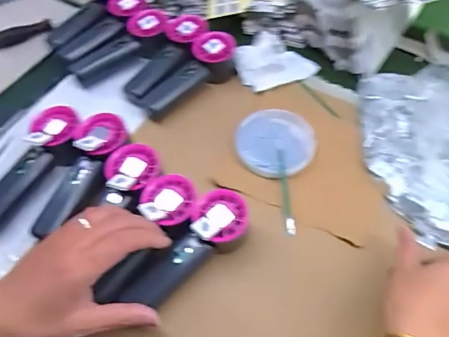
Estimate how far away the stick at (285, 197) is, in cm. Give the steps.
Opposite edges: (277, 149), (291, 235)
Physical span ≈ 10.6 cm
Span in the image = √((291 - 277)² + (235 - 149)²) = 87 px
Focal length ≈ 410 px
Depth = focal length · physical span / span in the image = 410 · 10.6 / 87 = 50.0 cm
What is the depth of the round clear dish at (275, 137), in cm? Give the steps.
Opposite edges: (234, 143), (316, 144)
Physical span ≈ 10.8 cm
Span in the image = √((316 - 234)² + (144 - 143)²) = 82 px
Depth = focal length · physical span / span in the image = 410 · 10.8 / 82 = 54.0 cm
